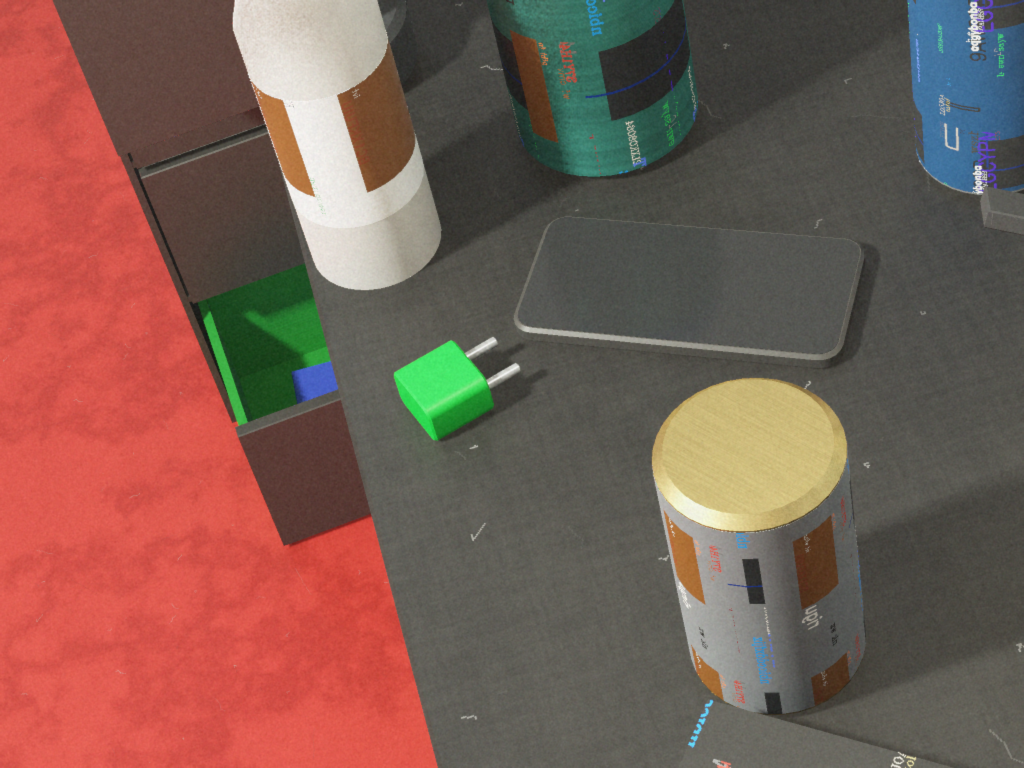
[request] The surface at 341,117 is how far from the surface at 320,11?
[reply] 51 mm
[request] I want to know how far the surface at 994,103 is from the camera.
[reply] 944 mm
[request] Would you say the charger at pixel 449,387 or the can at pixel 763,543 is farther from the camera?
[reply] the charger
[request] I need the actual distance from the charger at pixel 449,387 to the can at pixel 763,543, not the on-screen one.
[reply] 224 mm
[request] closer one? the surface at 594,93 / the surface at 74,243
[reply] the surface at 594,93
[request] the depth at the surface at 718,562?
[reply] 770 mm
